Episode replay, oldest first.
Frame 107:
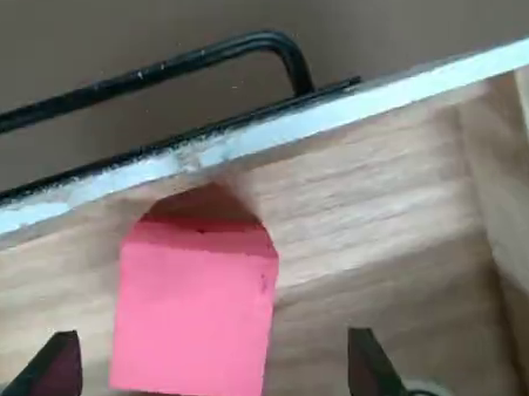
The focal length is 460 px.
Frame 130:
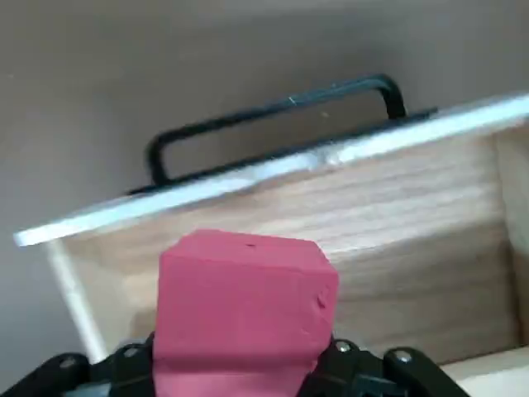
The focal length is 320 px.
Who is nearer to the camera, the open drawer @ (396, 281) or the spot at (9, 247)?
The open drawer @ (396, 281), it seems.

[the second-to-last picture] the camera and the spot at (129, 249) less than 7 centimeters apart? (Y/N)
N

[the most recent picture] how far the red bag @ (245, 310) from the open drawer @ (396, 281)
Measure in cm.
Roughly 19.8 centimeters in a straight line.

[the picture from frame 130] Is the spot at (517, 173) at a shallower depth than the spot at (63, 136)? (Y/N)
Y

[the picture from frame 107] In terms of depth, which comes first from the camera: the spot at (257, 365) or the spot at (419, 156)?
The spot at (257, 365) is closer to the camera.

